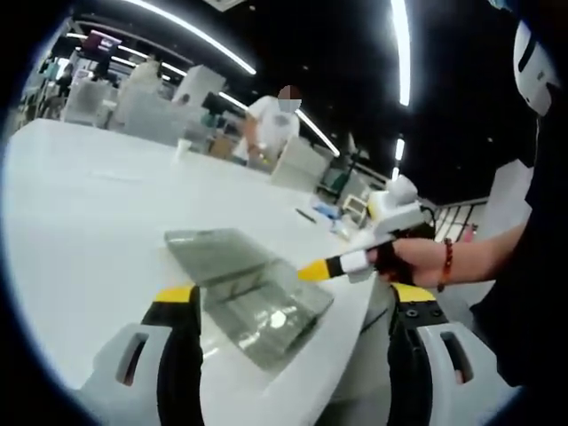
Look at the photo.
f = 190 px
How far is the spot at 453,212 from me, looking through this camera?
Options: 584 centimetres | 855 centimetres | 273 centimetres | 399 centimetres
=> 399 centimetres
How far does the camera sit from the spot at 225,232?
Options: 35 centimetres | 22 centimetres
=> 35 centimetres
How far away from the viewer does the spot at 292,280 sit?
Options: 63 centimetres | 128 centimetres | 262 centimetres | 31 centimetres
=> 31 centimetres
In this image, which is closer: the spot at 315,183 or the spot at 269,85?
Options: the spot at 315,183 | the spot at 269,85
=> the spot at 315,183
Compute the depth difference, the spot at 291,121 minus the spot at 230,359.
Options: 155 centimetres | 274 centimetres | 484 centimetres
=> 155 centimetres
